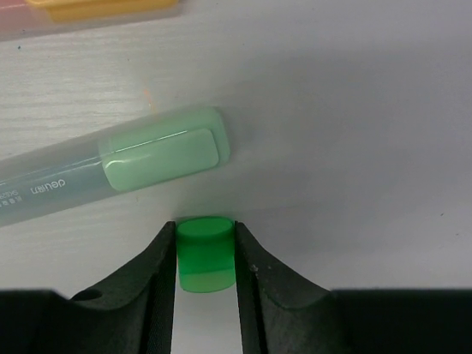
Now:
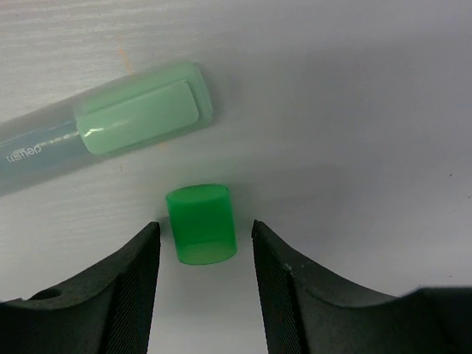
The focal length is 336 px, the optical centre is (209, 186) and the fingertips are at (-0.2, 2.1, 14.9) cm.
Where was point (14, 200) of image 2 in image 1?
[30, 224]
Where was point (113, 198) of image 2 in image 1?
[126, 226]
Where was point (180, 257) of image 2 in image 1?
[183, 285]
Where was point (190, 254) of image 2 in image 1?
[194, 282]
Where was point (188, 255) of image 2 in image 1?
[192, 283]
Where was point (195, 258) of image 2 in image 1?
[199, 286]
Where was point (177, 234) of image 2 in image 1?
[183, 263]
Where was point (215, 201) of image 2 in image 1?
[221, 234]
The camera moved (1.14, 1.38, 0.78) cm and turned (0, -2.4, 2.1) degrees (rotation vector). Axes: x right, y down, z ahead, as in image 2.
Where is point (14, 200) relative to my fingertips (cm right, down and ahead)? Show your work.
Same point in image 1: (30, 224)
Lens distortion: small
With the camera's turn undone = (30, 224) rotated by (0, 2.4, -2.1) degrees = (49, 229)
Shift in x = 49 − 14 = 35 px
Pixels from centre = 49 − 209 = -160 px
Depth = (focal length × move right − pixels from centre × move ahead) / shift = (336 × 1.14 − (-160) × 0.78) / 35 = (383.04 − (-124.8)) / 35 = 507.84 / 35 = 14.5 cm
Right of the camera = (x − centre x) × depth / focal length = (14 − 209) × 14.5 / 336 = -8.4 cm
Down from the camera = (y − centre y) × depth / focal length = (200 − 186) × 14.5 / 336 = 0.6 cm
From the fingertips = (right, down, depth) − fingertips = (-8.4, 0.6, 14.5) − (-0.2, 2.1, 14.9) = (-8.2, -1.5, -0.4) cm
Would the fingertips close on that exact spot? no
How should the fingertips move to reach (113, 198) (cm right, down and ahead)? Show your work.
Same point in image 1: (126, 226)
Lens distortion: small
With the camera's turn undone = (126, 226) rotated by (0, 2.4, -2.1) degrees = (142, 228)
Shift in y = 228 − 198 = 30 px
Pixels from centre = 228 − 186 = 42 px
Depth = (focal length × move down − pixels from centre × move ahead) / shift = (336 × 1.38 − 42 × 0.78) / 30 = (463.68 − 32.76) / 30 = 430.92 / 30 = 14.4 cm
Right of the camera = (x − centre x) × depth / focal length = (113 − 209) × 14.4 / 336 = -4.1 cm
Down from the camera = (y − centre y) × depth / focal length = (198 − 186) × 14.4 / 336 = 0.5 cm
From the fingertips = (right, down, depth) − fingertips = (-4.1, 0.5, 14.4) − (-0.2, 2.1, 14.9) = (-3.9, -1.6, -0.5) cm
Would the fingertips close on that exact spot? maybe
